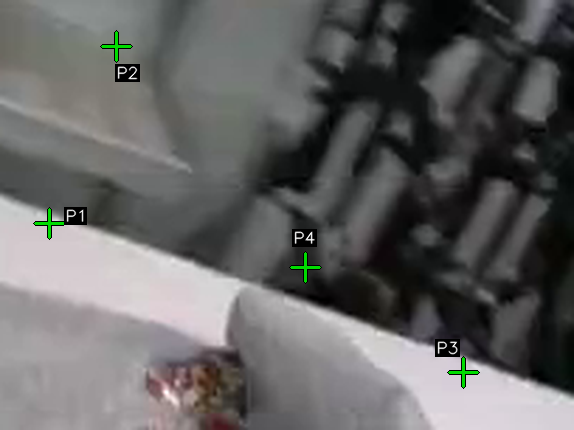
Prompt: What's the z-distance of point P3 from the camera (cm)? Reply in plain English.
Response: Its depth is about 62.0 cm.

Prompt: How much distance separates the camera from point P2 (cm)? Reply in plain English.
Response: I'd estimate 125.9 cm.

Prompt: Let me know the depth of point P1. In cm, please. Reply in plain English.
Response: 54.1 cm.

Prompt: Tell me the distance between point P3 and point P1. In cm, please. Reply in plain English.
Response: It's about 28.4 cm.

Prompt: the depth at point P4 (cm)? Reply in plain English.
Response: Its depth is about 114.9 cm.

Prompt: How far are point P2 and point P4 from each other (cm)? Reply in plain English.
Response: Best guess: 38.7 cm.

